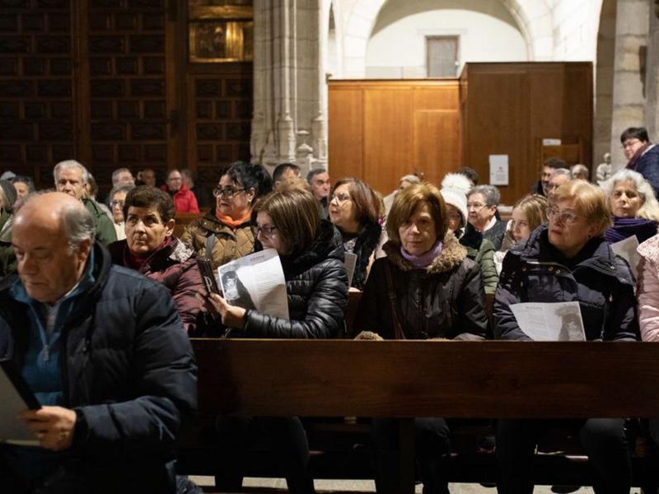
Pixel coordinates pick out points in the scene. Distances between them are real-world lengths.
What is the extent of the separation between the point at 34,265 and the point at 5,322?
8.0 inches

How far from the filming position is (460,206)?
5200mm

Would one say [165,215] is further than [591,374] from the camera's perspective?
Yes

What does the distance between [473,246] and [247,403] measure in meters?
2.69

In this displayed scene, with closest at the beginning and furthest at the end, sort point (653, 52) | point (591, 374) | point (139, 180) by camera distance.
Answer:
point (591, 374)
point (653, 52)
point (139, 180)

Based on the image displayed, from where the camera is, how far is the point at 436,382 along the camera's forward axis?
2.91m

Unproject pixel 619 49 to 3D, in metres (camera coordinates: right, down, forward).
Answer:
(3.60, -2.45, 11.58)

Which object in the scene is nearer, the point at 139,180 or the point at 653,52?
the point at 653,52

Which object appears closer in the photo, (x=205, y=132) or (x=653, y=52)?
(x=653, y=52)

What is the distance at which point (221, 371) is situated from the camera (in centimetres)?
300

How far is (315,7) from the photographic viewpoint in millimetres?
13138

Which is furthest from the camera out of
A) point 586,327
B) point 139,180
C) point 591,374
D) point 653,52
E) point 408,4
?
point 408,4

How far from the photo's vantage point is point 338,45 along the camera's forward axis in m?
18.3

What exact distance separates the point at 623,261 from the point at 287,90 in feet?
32.5

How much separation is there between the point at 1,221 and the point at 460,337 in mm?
2288

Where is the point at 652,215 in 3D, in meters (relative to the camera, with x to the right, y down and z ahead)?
(1.82, -0.18, 5.25)

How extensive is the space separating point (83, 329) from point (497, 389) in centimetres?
126

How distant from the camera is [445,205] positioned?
372cm

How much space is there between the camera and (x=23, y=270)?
8.21 ft

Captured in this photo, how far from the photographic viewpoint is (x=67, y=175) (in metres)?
6.31

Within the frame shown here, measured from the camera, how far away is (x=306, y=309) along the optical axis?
3589mm

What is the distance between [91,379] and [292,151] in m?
10.7

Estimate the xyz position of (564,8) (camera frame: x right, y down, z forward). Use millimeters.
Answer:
(4293, -4355, 17082)
